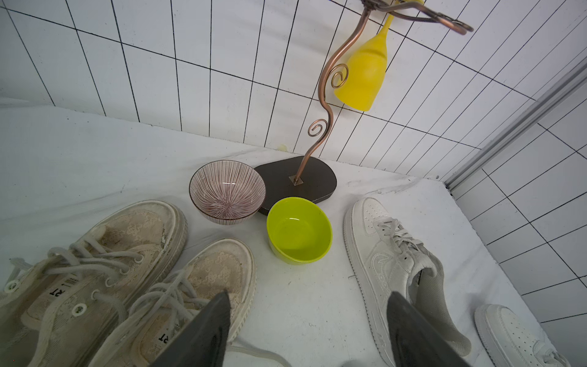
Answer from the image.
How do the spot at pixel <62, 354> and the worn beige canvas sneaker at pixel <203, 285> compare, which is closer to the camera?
spot at pixel <62, 354>
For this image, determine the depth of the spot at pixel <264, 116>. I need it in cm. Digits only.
46.3
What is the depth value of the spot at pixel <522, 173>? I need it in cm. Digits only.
57.3
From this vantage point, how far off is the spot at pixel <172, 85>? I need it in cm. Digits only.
39.1
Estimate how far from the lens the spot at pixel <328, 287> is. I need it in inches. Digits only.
13.4
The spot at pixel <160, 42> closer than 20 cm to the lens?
No.
